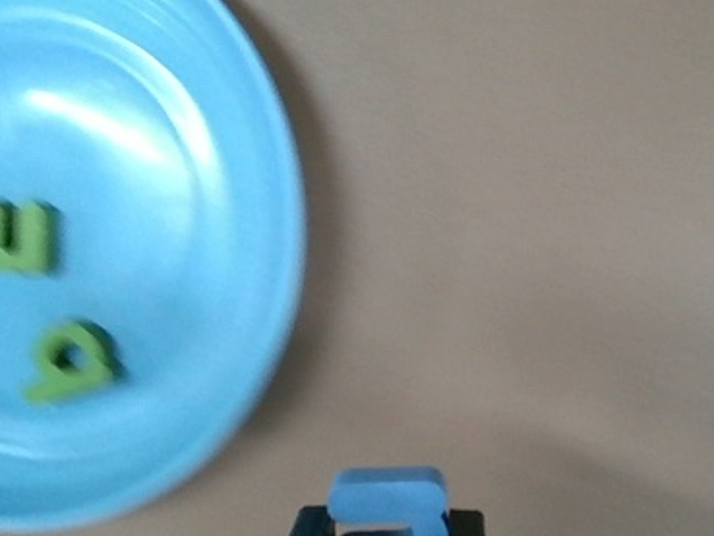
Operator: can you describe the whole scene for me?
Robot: a shiny blue plate sits partly in view on the left, with two green letter-shaped pieces on it. the surface around it is a plain brownish beige with soft shadows. at the bottom edge there's a blue piece held between dark parts that look like gripper fingers.
Operator: what depth is the spot at pixel (645, 444) at
Robot: Roughly 0.238 m
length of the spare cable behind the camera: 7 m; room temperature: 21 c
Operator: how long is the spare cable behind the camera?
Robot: 7 m
Operator: What distance is the spot at pixel (355, 351) from the camera at?
Robot: Roughly 0.253 m
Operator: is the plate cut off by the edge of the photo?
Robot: yes, on the left side
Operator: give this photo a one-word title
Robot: letters
Operator: What's the camera depth reading for the blue plate at (198, 57)?
Robot: Roughly 0.244 m
Operator: Is the spot at pixel (175, 35) more distant from the camera than 0.1 m?
Robot: Yes
